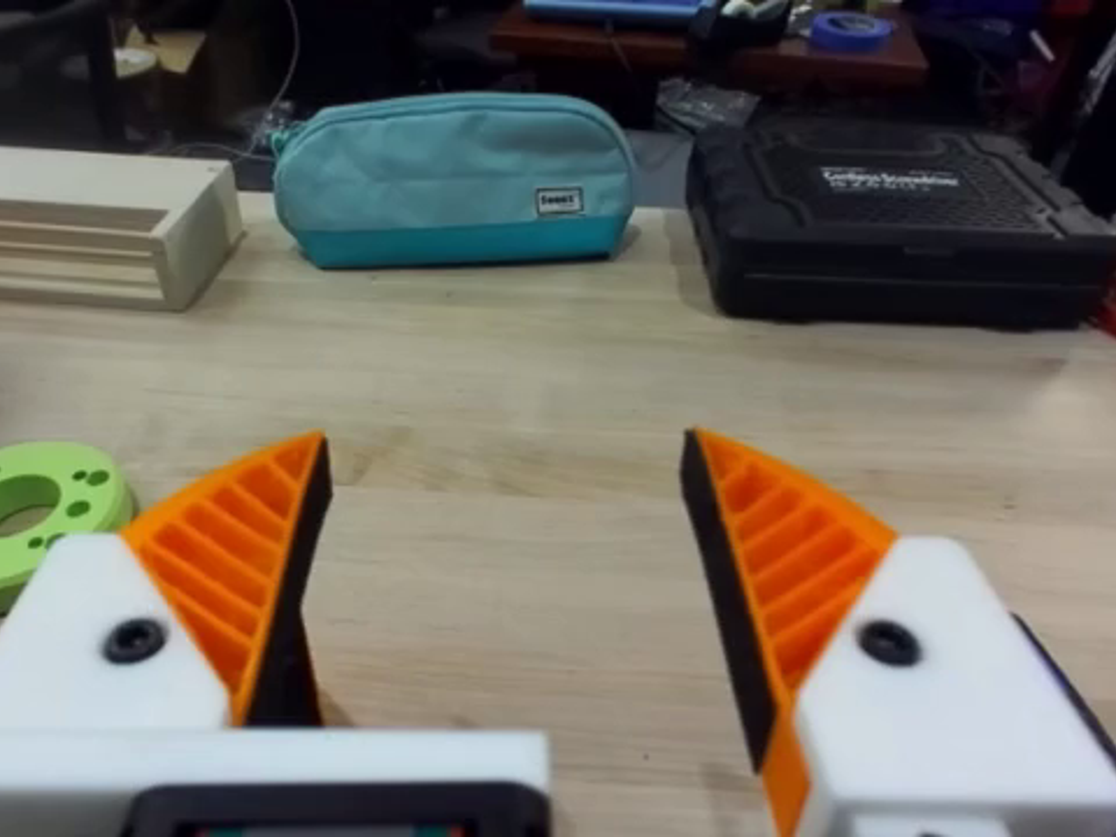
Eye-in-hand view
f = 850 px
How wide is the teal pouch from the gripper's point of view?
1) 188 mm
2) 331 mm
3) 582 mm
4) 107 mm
4)
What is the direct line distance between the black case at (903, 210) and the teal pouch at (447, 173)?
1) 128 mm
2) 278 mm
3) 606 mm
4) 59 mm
2)
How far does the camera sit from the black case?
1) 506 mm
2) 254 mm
1)
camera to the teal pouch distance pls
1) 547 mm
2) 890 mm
1)
